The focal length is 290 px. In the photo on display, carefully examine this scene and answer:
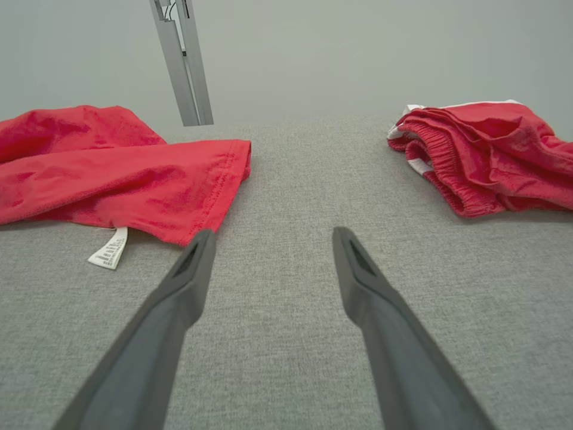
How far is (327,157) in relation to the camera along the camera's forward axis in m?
0.30

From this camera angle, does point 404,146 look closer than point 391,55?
Yes

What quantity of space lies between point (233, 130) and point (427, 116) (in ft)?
0.72

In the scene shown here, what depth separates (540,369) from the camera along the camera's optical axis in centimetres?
14.9

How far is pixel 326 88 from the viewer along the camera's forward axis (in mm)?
662

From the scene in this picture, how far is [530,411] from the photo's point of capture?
5.35 inches

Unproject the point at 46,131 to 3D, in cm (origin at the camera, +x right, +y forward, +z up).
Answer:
(-25.3, 28.3, 8.9)

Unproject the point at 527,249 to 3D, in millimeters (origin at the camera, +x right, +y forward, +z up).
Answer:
(161, 205, -23)

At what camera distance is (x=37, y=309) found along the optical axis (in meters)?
0.17

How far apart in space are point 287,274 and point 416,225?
104 millimetres

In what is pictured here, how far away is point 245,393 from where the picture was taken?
139mm

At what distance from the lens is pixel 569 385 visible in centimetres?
14.3

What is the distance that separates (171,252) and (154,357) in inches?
5.88

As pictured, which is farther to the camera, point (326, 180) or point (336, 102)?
point (336, 102)

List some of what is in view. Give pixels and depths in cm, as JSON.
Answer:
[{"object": "grey metal post", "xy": [176, 60], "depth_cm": 60.2}]

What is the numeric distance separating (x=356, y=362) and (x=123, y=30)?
706 mm

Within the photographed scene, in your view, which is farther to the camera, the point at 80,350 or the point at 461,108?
the point at 461,108

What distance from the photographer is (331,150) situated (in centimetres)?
31.2
